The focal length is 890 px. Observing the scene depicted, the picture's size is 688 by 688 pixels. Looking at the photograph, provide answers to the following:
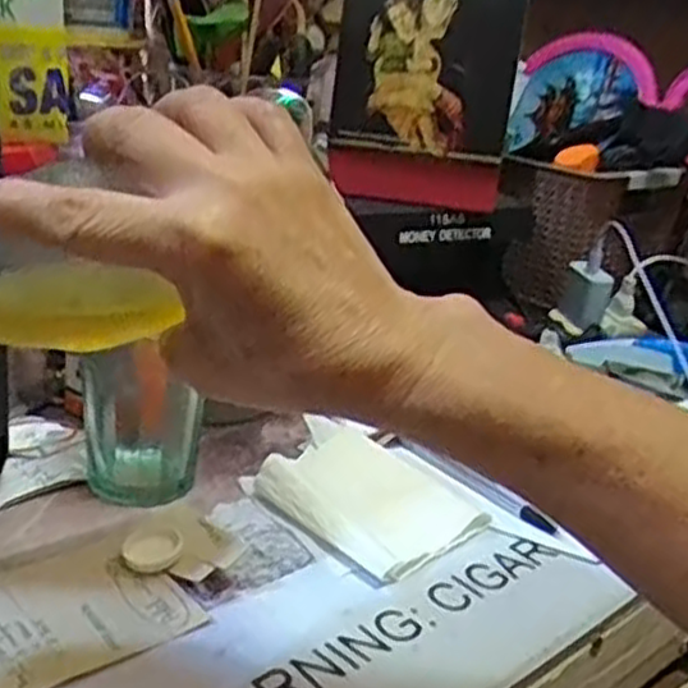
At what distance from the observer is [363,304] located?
0.934ft

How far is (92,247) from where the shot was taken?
10.48 inches

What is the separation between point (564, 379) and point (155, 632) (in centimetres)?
21.0

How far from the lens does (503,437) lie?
0.910ft

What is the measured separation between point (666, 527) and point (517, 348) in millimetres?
72

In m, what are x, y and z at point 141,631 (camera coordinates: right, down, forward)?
(-0.088, 0.124, 0.379)

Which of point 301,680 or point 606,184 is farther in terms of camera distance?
point 606,184

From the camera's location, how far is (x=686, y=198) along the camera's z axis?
0.88 m

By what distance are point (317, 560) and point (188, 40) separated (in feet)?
1.33

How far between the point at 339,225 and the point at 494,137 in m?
0.40

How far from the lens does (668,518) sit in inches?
10.78

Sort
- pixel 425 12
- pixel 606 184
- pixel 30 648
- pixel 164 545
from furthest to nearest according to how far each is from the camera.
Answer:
pixel 606 184, pixel 425 12, pixel 164 545, pixel 30 648

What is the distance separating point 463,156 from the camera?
0.67 metres

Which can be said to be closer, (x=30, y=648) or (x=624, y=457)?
(x=624, y=457)

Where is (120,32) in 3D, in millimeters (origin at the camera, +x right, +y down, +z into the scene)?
(-196, -273, 782)

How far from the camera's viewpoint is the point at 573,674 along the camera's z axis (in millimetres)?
426

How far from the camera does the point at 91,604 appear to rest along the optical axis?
0.39 m

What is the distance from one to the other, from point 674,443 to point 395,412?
8.6cm

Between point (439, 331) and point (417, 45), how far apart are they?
16.48 inches

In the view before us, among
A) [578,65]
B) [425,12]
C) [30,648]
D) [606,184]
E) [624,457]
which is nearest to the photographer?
[624,457]

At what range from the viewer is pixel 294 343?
0.900 feet

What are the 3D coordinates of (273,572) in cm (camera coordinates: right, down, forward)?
(-3.5, 11.1, 43.0)

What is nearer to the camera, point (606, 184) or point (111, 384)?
point (111, 384)
